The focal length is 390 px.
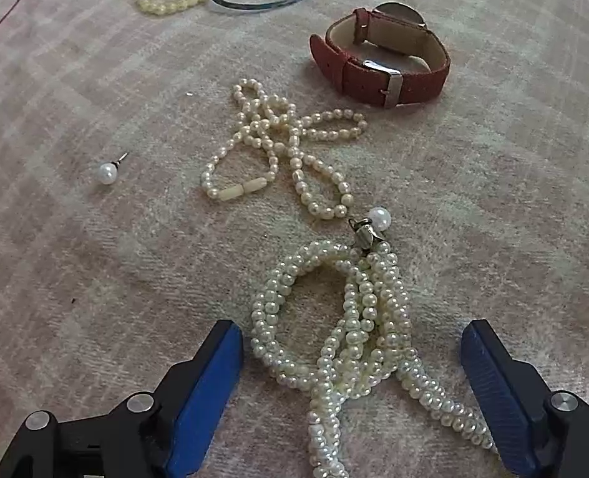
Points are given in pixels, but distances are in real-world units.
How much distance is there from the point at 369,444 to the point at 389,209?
80 mm

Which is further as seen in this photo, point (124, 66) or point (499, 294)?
point (124, 66)

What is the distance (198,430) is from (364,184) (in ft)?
0.329

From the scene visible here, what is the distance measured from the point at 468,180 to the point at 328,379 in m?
0.090

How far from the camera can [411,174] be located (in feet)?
0.458

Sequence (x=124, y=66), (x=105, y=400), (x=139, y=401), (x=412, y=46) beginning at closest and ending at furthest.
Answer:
(x=139, y=401) → (x=105, y=400) → (x=412, y=46) → (x=124, y=66)

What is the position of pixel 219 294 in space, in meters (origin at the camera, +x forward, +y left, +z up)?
(0.126, 0.025, -0.018)

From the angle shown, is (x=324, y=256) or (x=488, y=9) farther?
(x=488, y=9)

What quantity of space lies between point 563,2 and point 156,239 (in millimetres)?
325

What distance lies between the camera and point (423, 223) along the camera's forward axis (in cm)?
13.0

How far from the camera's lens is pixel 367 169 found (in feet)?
0.466

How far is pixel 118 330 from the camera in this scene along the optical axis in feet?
0.406

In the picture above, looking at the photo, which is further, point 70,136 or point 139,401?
point 70,136

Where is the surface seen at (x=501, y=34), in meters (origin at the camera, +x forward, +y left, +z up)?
(0.179, -0.119, 0.122)

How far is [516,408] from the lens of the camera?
0.222ft

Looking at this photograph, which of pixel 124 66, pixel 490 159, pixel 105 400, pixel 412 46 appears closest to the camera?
pixel 105 400

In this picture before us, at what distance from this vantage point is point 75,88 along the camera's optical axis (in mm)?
184

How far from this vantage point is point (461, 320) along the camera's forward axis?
0.375 feet

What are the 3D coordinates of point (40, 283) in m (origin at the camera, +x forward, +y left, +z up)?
(0.134, 0.107, -0.019)

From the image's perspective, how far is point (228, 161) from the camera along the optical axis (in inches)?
5.88

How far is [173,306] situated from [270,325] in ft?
0.113

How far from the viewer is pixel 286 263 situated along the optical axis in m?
0.129

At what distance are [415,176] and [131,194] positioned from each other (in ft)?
0.370
